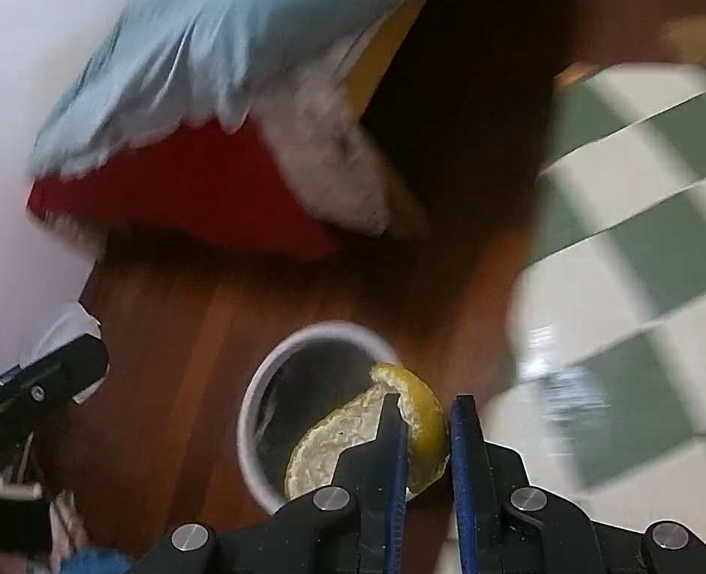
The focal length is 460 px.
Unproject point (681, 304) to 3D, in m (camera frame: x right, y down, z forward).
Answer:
(0.196, 0.011, 0.227)

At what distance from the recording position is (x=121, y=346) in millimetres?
1448

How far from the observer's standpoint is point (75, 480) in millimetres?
1317

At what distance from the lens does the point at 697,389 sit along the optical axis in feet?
0.663

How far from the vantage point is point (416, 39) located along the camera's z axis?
1.346 meters

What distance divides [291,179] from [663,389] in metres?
0.646

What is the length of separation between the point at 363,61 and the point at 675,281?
0.562 metres

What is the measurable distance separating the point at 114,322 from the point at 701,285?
5.683ft

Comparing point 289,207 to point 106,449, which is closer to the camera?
point 289,207

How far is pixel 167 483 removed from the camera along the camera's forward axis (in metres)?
1.043

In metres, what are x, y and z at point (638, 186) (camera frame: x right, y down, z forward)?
(0.200, -0.073, 0.277)

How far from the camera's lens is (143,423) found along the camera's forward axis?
1200mm

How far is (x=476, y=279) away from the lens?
833 mm

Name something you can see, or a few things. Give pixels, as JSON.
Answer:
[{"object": "yellow citrus peel", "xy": [357, 434]}]

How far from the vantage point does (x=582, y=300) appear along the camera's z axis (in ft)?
0.876

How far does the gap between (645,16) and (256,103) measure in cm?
105.4

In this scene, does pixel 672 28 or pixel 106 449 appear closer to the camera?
pixel 672 28
